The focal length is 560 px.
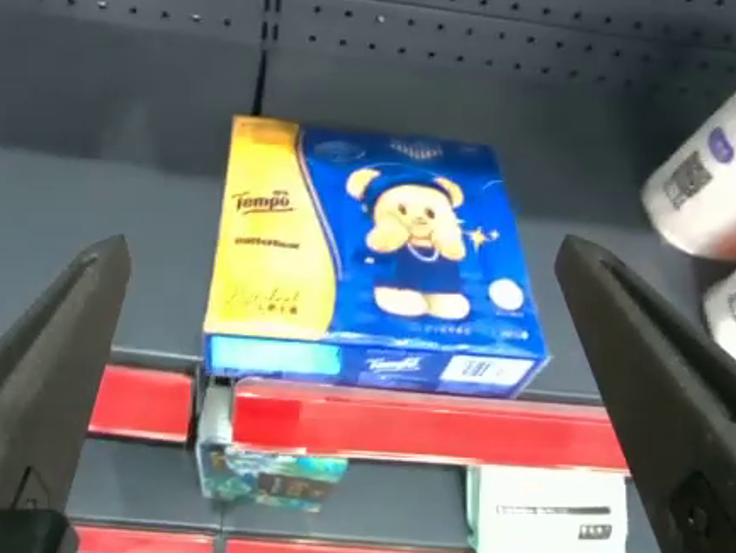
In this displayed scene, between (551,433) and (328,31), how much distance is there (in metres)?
0.334

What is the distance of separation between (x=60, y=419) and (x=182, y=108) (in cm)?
34.0

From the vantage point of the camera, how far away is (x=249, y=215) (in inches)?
10.71

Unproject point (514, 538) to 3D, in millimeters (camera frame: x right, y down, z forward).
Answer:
(160, 292, 651)

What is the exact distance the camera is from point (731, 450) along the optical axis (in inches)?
3.11

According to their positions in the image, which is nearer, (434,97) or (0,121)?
(0,121)

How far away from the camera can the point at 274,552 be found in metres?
0.615

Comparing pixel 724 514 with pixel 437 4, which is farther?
pixel 437 4

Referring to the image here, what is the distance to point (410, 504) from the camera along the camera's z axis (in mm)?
675

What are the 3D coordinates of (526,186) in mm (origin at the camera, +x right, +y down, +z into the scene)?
(111, -64, 416)

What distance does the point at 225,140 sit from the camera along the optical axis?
37.4 cm

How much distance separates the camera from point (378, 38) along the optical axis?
457 mm

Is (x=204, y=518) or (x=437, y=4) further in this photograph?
(x=204, y=518)

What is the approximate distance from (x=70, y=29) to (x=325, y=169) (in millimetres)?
266

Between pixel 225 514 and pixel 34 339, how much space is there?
60.2 centimetres

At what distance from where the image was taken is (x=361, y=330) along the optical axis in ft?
0.830

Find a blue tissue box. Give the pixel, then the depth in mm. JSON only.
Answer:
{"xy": [376, 249], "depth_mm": 280}

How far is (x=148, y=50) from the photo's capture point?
414 mm
